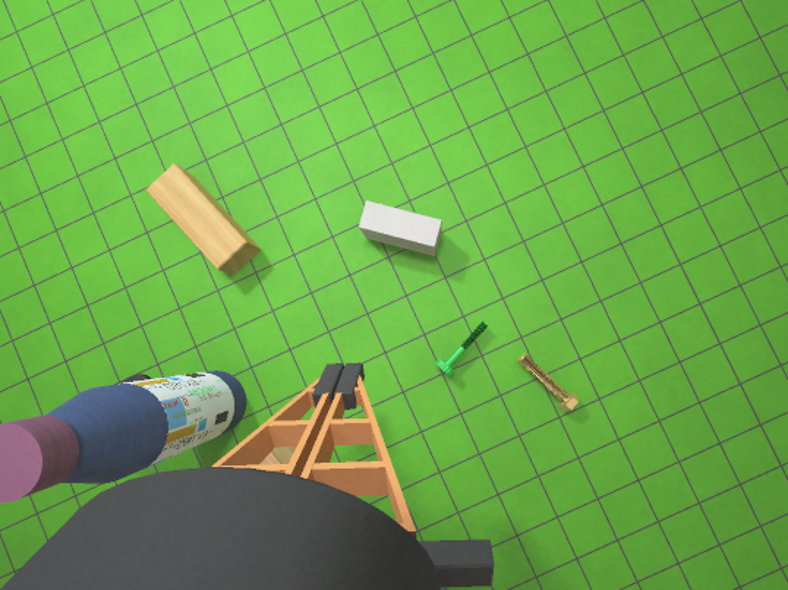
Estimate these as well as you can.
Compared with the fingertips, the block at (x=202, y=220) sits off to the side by 12.0 centimeters left.
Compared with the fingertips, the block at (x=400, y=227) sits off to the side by 1.9 centimeters right.
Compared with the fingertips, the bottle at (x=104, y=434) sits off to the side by 10.8 centimeters left.
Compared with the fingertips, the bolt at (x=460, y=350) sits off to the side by 6.0 centimeters right.
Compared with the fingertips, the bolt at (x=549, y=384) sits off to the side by 12.2 centimeters right.
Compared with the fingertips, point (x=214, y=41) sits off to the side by 12.7 centimeters left.
